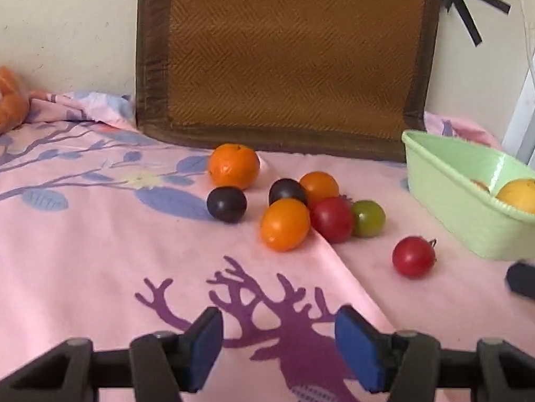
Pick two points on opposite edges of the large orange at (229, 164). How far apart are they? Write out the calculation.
Real size ≈ 3.9 cm
Endpoints: (208, 162), (259, 169)
Size in the image = √((259 - 208)² + (169 - 162)²) = 51 px
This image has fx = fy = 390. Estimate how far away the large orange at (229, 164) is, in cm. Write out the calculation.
Distance from the camera = focal length × real size / size in the image = 390 × 3.9 / 51 = 29.8 cm
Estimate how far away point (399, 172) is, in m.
0.422
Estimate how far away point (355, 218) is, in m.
0.266
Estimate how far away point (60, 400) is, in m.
0.061
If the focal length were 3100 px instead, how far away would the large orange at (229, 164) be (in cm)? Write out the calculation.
Distance from the camera = focal length × real size / size in the image = 3100 × 3.9 / 51 = 237.1 cm
